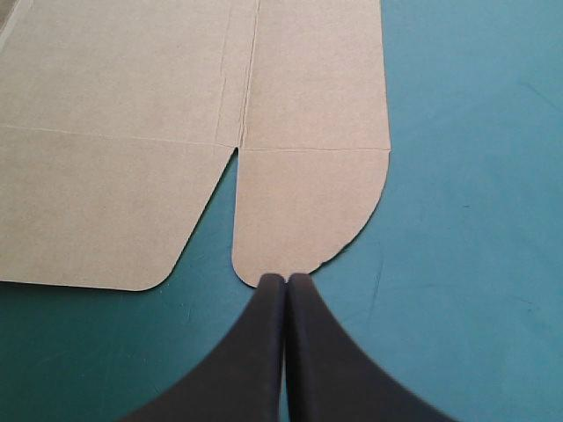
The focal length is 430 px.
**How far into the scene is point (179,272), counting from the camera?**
24.7 cm

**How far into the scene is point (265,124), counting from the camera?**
29.6 cm

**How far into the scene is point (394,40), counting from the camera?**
32.8 cm

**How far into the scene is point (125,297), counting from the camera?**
24.2 cm

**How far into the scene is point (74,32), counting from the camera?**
35.1 cm

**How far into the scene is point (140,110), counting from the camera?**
30.8 cm

